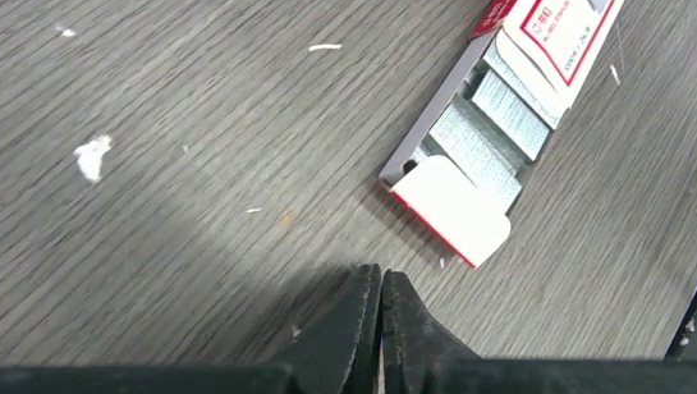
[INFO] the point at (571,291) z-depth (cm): 18.8
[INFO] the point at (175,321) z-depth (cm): 12.9
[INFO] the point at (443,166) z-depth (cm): 14.7
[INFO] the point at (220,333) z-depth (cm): 13.3
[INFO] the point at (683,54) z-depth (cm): 23.4
